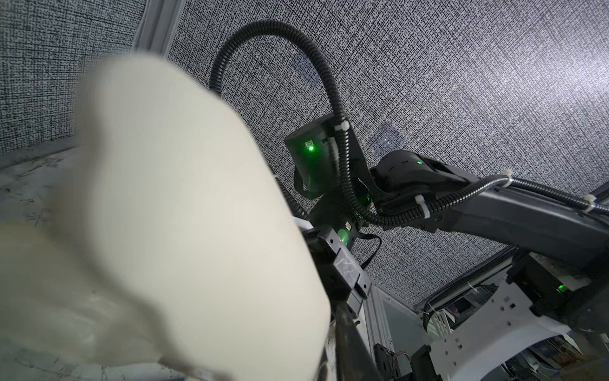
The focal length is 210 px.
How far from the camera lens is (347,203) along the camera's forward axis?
8.85 inches

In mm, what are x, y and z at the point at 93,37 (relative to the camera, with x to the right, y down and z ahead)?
(-358, -239, 345)

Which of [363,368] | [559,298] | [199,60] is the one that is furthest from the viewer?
[199,60]

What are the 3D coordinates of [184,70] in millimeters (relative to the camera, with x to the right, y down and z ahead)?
(-282, -253, 460)

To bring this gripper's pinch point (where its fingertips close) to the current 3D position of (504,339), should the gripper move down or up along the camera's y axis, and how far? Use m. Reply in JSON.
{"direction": "down", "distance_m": 0.139}

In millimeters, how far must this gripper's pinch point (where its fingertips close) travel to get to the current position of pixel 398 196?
150

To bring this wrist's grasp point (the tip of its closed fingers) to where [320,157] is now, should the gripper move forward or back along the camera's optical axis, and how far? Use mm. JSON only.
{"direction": "forward", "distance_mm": 109}

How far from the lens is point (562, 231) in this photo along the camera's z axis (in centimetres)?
22.2

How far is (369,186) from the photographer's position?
0.710 feet

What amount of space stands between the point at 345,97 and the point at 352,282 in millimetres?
402

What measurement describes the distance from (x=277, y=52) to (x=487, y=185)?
426mm

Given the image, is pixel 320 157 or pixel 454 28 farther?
pixel 454 28

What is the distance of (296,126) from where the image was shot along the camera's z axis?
19.53 inches

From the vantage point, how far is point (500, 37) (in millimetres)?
400

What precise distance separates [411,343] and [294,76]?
2.399 feet

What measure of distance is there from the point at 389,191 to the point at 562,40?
505 mm

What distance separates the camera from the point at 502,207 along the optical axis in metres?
0.213

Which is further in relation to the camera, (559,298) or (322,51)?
(322,51)

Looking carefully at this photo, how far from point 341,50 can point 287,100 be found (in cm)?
14.4

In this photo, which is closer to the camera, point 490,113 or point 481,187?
point 481,187

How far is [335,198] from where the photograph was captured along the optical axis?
0.735ft

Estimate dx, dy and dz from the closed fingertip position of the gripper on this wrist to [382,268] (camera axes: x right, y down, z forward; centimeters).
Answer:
(21.6, 16.5, 57.7)

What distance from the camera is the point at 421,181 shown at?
20.6cm

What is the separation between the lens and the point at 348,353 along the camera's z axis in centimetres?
6.5

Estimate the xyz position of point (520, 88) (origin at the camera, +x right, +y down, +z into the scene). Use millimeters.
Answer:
(427, -206, 437)

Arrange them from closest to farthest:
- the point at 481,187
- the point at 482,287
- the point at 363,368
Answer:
the point at 363,368 → the point at 481,187 → the point at 482,287

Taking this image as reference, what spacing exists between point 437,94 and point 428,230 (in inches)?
13.89
